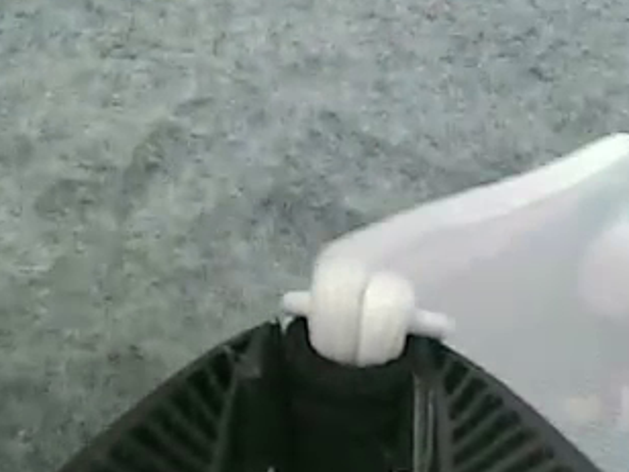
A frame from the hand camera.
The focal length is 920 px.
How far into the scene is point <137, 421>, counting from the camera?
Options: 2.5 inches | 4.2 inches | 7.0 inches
4.2 inches
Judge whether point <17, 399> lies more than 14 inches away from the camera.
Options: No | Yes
No
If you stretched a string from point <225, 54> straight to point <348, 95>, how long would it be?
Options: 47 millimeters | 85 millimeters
47 millimeters
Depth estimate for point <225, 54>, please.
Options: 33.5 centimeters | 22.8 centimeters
33.5 centimeters
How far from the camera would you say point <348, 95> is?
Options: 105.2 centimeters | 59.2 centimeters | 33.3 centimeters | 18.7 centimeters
33.3 centimeters
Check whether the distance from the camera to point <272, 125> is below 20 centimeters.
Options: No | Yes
No
